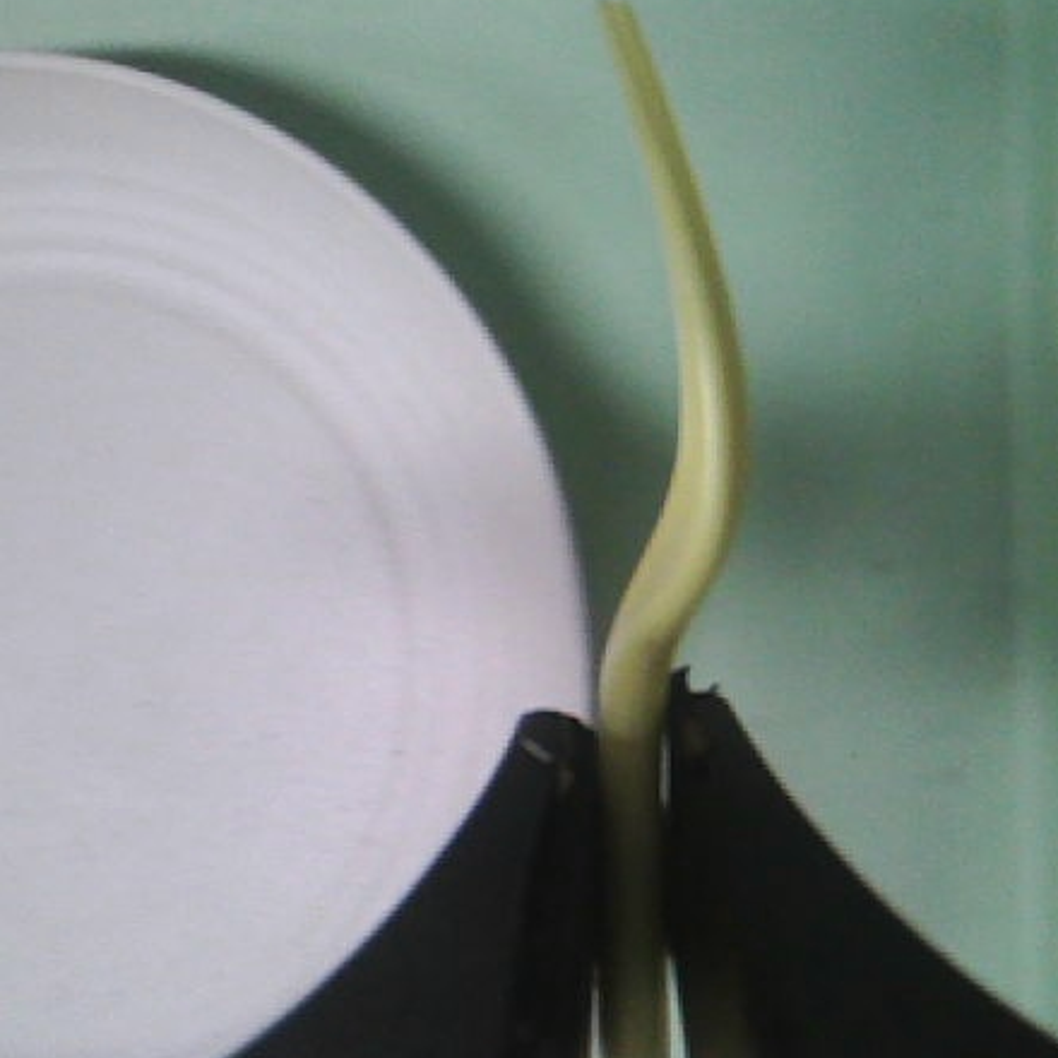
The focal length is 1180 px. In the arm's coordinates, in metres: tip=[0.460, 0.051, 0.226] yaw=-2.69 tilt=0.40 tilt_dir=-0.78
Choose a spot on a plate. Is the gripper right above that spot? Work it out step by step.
Plate: pixel (215, 590)
Where the gripper would land: (636, 797)
Gap right in the image ≈ -0.092 m
Gap up in the image ≈ 0.014 m
Image right, in the arm's axes = (cos(yaw), sin(yaw)) = (cos(-2.69), sin(-2.69)) = (-0.900, -0.436)
Image up, in the arm's axes = (-sin(yaw), cos(yaw)) = (0.436, -0.900)
Move = gap right × image right + gap up × image up = -0.092 × (-0.900, -0.436) + 0.014 × (0.436, -0.900) = (0.089, 0.028) m
Goal = tip + move = (0.460, 0.051) + (0.089, 0.028) = (0.549, 0.079) m
Distance to move = √(0.089² + 0.028²) = 0.093 m
Lined up (within 0.02 m)? 0.093 ≥ 0.02, so no
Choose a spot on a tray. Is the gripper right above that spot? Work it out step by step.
Tray: pixel (871, 73)
Where the gripper would land: (636, 797)
Gap right in the image ≈ 0.032 m
Gap up in the image ≈ 0.103 m
Image right, in the arm's axes = (cos(yaw), sin(yaw)) = (cos(-2.69), sin(-2.69)) = (-0.900, -0.436)
Image up, in the arm's axes = (-sin(yaw), cos(yaw)) = (0.436, -0.900)
Move = gap right × image right + gap up × image up = 0.032 × (-0.900, -0.436) + 0.103 × (0.436, -0.900) = (0.016, -0.107) m
Goal = tip + move = (0.460, 0.051) + (0.016, -0.107) = (0.476, -0.056) m
Distance to move = √(0.016² + (-0.107)²) = 0.108 m
Lined up (within 0.02 m)? 0.108 ≥ 0.02, so no
